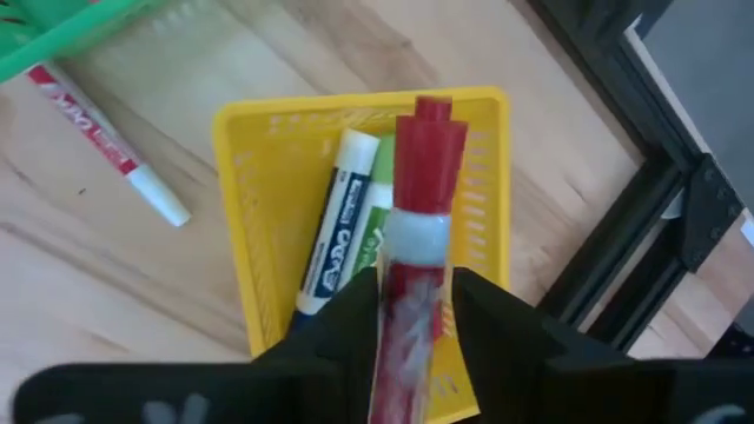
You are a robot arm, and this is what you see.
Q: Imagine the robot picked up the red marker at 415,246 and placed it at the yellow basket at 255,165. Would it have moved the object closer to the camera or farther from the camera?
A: farther
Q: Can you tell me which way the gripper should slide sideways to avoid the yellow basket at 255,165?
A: right
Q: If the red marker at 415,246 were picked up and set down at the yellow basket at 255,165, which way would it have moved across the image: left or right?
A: left
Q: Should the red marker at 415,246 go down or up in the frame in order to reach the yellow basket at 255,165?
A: up
